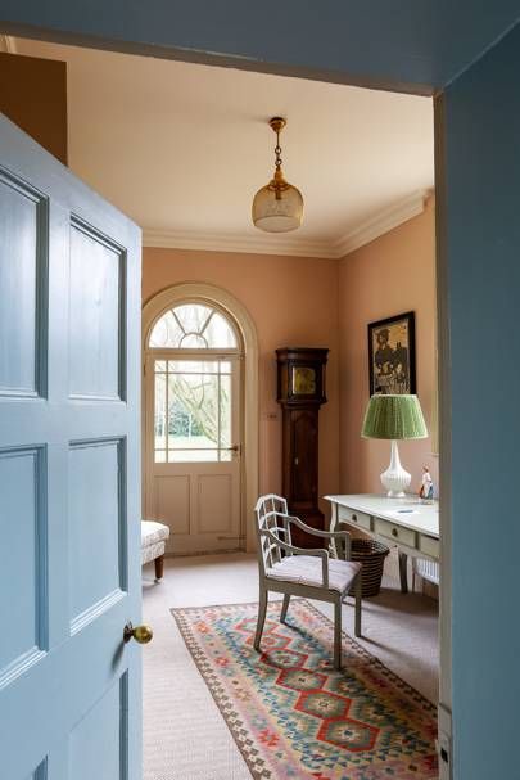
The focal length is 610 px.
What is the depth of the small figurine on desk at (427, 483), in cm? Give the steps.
Edges: (427, 467), (424, 500)
True size ≈ 23.0 cm
Size in pixels = √((427 - 424)² + (500 - 467)²) = 33 px
Depth = focal length × true size / size in pixels = 610 × 23.0 / 33 = 425.2 cm
